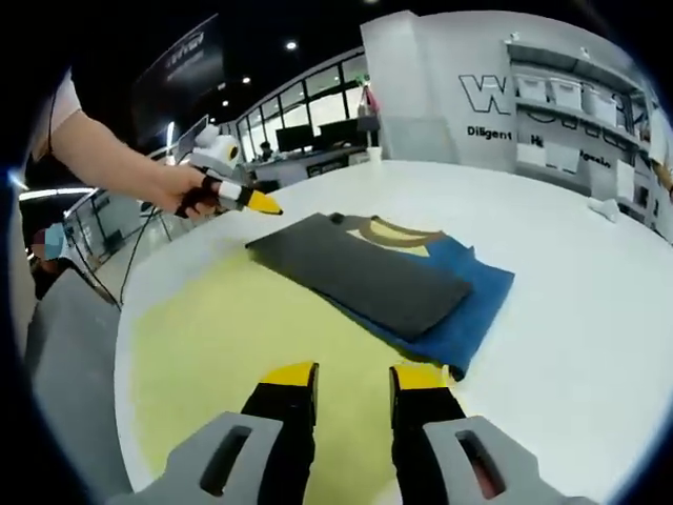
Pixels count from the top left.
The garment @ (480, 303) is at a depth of 0.175 meters.
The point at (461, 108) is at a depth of 1.757 meters.
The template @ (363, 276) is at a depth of 0.242 meters.
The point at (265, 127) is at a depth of 4.555 meters.
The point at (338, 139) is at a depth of 2.751 meters.
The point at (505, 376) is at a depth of 0.120 meters.
